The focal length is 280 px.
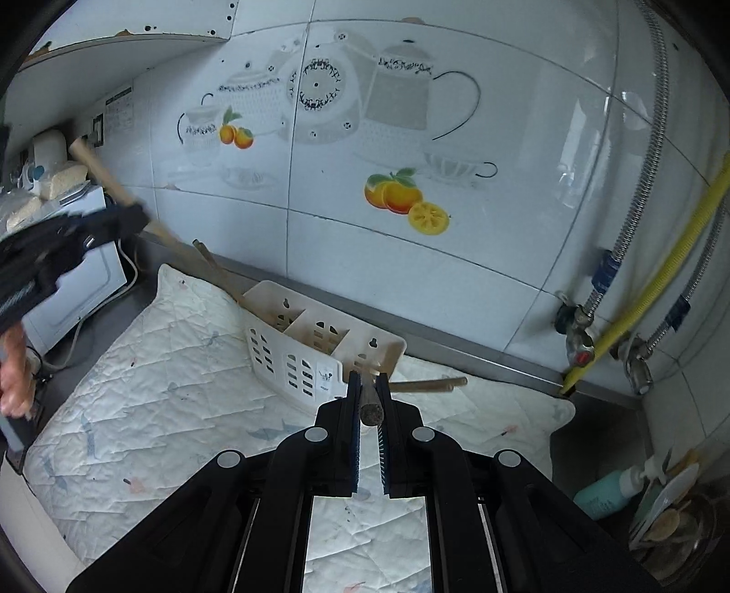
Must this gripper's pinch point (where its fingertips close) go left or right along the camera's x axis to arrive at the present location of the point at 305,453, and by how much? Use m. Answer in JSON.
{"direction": "left", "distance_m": 0.017}

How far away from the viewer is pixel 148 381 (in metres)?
0.34

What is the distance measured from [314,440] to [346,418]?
0.02 m

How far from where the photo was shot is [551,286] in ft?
0.92

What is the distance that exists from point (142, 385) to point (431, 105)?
53.6 centimetres

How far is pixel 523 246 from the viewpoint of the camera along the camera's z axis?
10.58 inches

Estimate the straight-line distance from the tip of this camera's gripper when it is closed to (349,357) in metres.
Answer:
0.18

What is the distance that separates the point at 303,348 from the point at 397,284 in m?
0.15

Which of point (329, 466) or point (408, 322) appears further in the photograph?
point (408, 322)

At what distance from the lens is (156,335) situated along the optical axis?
0.41 metres

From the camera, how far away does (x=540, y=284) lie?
284 mm

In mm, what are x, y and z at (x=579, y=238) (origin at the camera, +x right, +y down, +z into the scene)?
(237, -79, 235)

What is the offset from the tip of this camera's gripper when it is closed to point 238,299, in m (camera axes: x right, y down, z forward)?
(-0.144, -0.049, 0.170)

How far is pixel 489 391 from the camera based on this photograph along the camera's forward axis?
35.2 centimetres

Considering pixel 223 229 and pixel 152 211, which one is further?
pixel 152 211

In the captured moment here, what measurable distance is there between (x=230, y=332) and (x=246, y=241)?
161mm

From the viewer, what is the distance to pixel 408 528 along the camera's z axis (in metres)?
0.26

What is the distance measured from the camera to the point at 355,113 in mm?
245

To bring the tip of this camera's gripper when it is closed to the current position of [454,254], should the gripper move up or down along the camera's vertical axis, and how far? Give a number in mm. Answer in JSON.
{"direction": "up", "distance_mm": 100}

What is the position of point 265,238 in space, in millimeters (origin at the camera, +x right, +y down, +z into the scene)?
(-143, -104, 381)

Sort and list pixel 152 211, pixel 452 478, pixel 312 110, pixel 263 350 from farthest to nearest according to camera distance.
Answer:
pixel 152 211 > pixel 263 350 > pixel 312 110 > pixel 452 478

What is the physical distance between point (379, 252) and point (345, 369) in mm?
144

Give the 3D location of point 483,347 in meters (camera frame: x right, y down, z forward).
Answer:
(0.165, 0.051, 0.361)

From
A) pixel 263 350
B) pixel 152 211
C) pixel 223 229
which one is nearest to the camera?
pixel 263 350

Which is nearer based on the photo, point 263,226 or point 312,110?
point 312,110

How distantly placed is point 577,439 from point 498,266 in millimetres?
373

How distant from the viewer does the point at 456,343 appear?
1.195 feet
